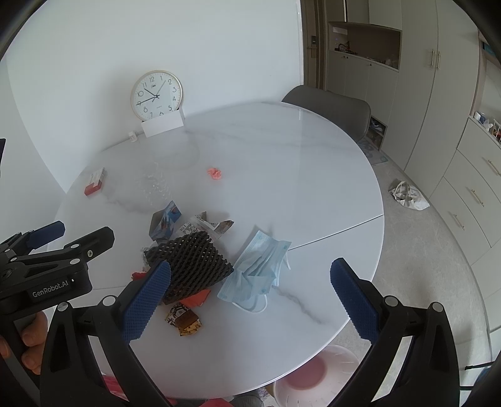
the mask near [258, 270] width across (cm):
8.5
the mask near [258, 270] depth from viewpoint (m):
0.341
